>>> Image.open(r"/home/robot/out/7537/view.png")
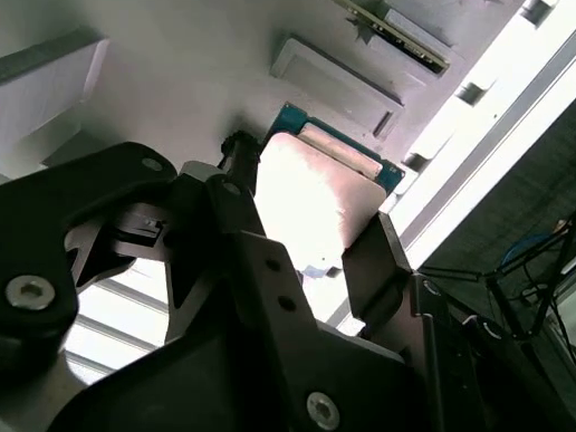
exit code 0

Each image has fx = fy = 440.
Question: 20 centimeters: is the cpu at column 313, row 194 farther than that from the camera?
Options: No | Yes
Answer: No

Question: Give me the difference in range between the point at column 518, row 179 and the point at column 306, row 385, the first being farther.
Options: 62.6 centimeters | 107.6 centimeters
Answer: 107.6 centimeters

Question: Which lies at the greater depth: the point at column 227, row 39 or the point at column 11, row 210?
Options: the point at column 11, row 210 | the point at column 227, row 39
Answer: the point at column 227, row 39

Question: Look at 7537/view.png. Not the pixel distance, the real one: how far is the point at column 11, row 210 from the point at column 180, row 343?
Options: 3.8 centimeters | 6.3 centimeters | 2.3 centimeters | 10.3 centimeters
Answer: 3.8 centimeters

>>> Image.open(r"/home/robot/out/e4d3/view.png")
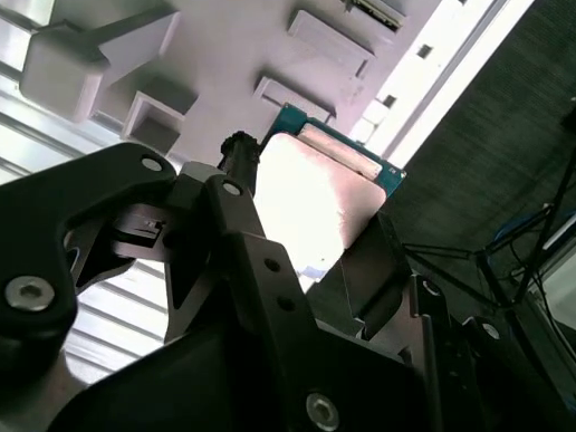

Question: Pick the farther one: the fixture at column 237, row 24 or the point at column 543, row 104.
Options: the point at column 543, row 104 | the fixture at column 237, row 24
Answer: the point at column 543, row 104

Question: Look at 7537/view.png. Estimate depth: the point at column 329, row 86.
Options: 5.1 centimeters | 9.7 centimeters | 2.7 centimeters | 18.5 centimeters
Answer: 18.5 centimeters

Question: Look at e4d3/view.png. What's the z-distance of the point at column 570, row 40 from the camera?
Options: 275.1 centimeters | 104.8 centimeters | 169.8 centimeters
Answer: 104.8 centimeters

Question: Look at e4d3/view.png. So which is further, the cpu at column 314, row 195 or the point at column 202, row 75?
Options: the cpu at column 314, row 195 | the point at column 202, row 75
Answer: the point at column 202, row 75

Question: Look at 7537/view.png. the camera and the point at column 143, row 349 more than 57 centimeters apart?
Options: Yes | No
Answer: No

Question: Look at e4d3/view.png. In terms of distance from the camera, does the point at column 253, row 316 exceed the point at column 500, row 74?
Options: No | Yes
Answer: No

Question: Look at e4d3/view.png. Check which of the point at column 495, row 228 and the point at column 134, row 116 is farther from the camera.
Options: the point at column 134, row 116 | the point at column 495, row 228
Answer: the point at column 495, row 228

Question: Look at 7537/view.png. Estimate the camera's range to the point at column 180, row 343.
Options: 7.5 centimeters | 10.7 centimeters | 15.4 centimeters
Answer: 7.5 centimeters

